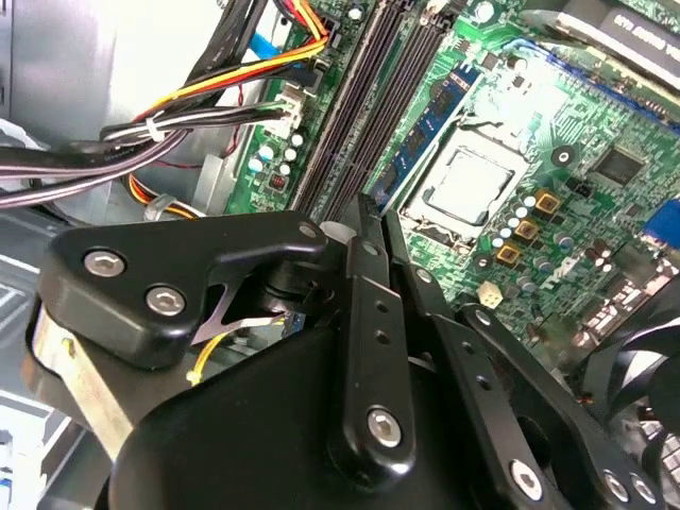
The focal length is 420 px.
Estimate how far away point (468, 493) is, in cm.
6.9
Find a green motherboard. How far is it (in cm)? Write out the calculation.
Position in the image: (546, 260)
Edges: (409, 104), (672, 265)
Size in the image = √((672 − 409)² + (265 − 104)²) = 308 px
Actual size ≈ 17.5 cm
Distance = focal length × actual size / size in the image = 420 × 17.5 / 308 = 23.9 cm
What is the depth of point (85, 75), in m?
0.24
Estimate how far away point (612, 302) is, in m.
0.26
